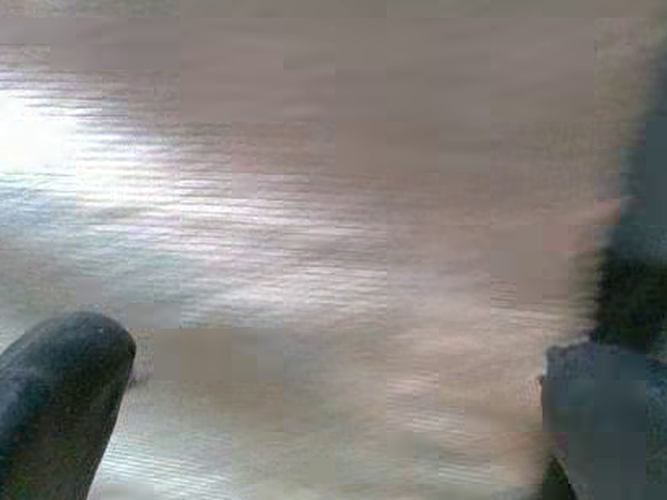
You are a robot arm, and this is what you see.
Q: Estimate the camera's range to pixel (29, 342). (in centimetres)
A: approximately 8.3 cm
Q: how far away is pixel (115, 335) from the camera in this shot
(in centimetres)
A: approximately 9.8 cm
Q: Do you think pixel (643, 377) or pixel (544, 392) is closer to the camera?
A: pixel (643, 377)
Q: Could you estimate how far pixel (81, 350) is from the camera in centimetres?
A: approximately 8.5 cm
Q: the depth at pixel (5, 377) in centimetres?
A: approximately 7.1 cm
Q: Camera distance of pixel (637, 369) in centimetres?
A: approximately 8.5 cm
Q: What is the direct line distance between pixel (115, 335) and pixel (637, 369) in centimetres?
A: approximately 7.4 cm
